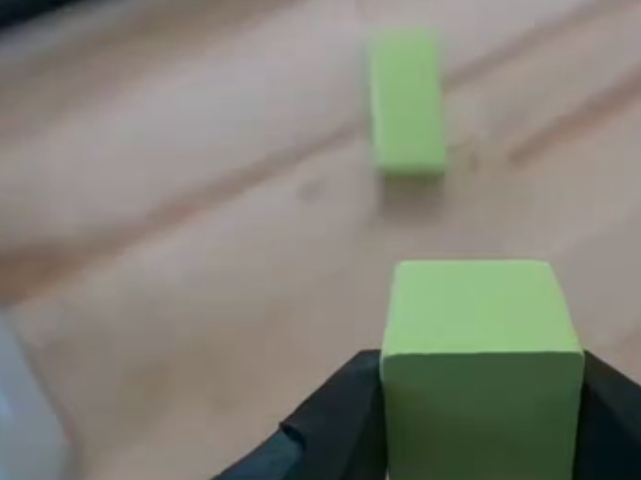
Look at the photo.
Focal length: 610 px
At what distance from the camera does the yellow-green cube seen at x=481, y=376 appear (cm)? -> 8.5 cm.
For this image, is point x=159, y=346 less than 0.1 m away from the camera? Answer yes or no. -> No.
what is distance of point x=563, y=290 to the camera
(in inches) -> 10.3 in.
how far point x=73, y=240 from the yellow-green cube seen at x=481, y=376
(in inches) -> 8.0 in.
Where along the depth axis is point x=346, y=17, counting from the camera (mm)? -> 274 mm.
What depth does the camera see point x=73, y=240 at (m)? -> 0.250 m.
